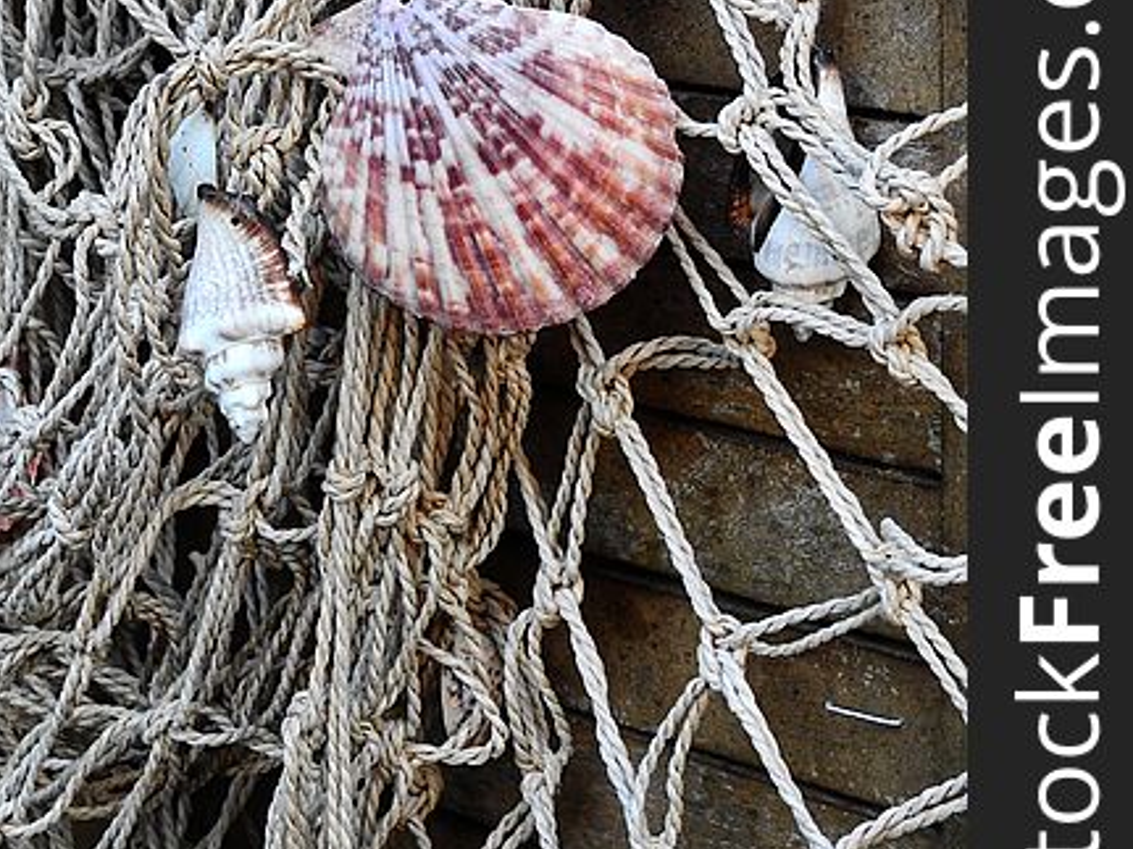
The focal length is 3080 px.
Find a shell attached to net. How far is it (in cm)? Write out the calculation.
Pixel: (492, 156)
Edge pixels: (319, 30), (640, 266)
Size in the image = sqrt((640 - 319)^2 + (266 - 30)^2) = 398 px
Physical size ≈ 8.3 cm
Depth = focal length * physical size / size in the image = 3080 * 8.3 / 398 = 64.2 cm
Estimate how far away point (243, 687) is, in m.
0.717
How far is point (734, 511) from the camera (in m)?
0.692
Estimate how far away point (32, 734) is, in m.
0.716
